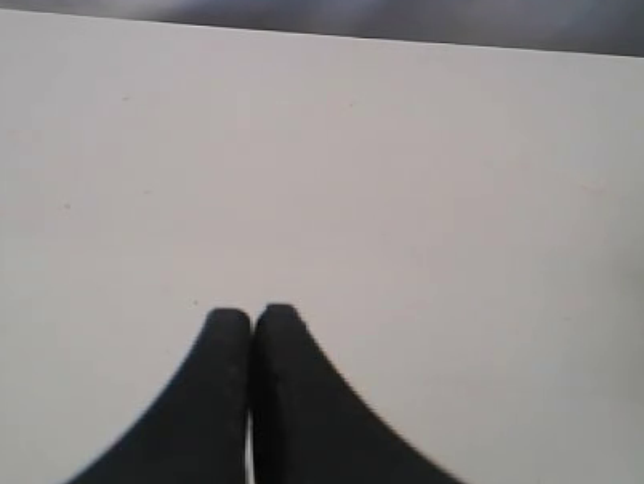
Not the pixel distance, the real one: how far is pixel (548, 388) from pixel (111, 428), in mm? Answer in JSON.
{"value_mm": 195}
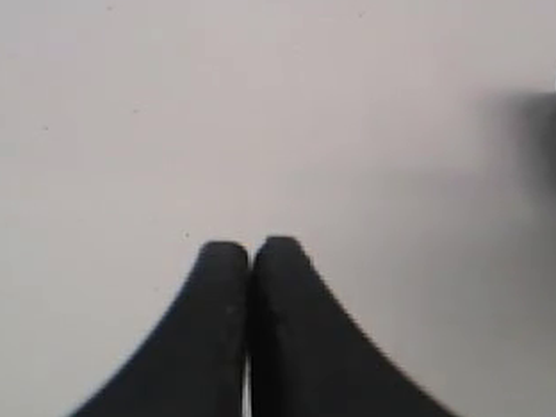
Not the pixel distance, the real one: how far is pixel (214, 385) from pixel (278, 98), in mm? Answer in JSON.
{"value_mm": 412}
